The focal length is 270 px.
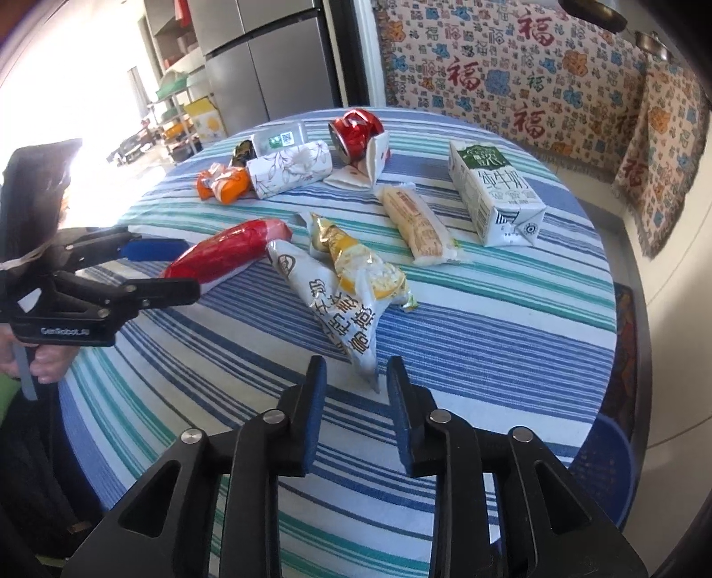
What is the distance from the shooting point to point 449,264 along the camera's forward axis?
0.18 metres

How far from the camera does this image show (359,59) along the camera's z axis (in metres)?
0.74

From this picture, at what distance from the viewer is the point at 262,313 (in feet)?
0.57

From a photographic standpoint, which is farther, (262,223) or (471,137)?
(471,137)

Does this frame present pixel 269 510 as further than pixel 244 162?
No

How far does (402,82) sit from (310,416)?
1116 mm

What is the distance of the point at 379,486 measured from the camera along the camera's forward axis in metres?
0.10

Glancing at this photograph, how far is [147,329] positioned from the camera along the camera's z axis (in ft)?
0.59

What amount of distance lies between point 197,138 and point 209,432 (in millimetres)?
2206

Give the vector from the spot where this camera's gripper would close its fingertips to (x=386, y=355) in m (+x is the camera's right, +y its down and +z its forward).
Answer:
(0.018, -0.003, 0.016)

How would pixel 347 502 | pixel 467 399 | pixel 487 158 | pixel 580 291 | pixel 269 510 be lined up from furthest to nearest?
pixel 487 158
pixel 580 291
pixel 467 399
pixel 347 502
pixel 269 510

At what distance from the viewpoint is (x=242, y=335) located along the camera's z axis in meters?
0.17

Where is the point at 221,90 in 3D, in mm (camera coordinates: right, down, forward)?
(-749, -1164, 1120)

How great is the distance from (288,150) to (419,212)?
13.8 cm

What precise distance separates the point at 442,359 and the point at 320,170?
8.08 inches

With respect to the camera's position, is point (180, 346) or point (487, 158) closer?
point (180, 346)

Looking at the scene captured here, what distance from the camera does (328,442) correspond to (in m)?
0.12

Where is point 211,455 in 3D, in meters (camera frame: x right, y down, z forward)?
(-0.038, 0.045, 0.058)

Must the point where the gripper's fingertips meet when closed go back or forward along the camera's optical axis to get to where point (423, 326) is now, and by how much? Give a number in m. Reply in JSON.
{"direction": "forward", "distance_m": 0.023}

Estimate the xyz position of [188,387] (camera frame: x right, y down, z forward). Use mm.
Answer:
(-105, 60, 146)

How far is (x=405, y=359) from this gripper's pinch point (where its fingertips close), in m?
0.03

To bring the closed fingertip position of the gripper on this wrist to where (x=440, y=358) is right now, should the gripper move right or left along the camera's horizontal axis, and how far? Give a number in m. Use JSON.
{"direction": "right", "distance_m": 0.047}

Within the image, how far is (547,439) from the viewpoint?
100mm

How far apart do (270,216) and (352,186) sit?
83mm

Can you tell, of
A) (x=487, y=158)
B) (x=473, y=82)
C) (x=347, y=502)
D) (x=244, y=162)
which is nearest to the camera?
(x=347, y=502)

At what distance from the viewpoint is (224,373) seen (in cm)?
15.0

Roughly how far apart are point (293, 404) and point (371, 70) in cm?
111.7
